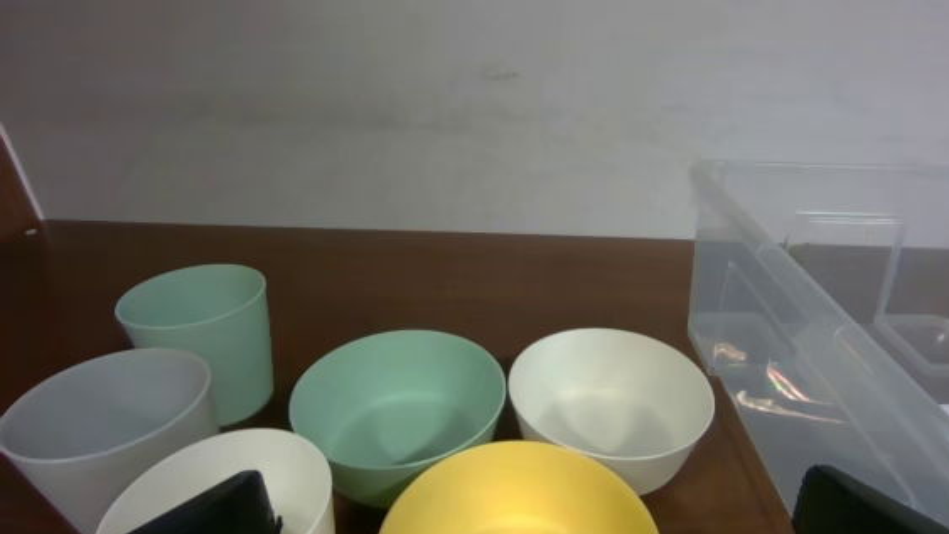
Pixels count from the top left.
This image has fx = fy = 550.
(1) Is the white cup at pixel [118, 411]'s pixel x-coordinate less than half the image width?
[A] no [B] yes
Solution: B
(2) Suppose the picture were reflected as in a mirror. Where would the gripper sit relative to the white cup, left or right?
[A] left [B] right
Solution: A
